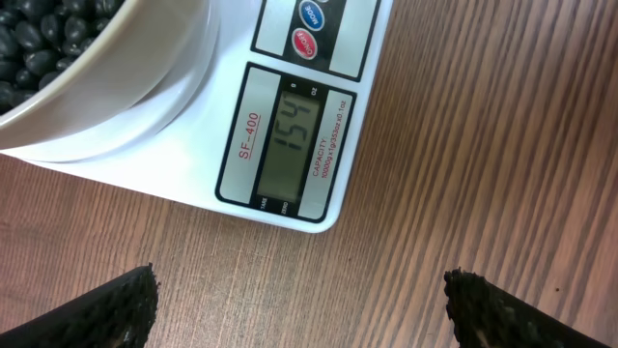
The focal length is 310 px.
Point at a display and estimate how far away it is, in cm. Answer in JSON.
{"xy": [299, 107], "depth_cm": 15.3}
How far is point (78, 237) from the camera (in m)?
0.17
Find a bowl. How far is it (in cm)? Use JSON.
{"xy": [126, 63], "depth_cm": 8.1}
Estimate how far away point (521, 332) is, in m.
0.07
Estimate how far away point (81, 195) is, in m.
0.17
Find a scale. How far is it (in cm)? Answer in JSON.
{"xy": [233, 144], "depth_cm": 15.1}
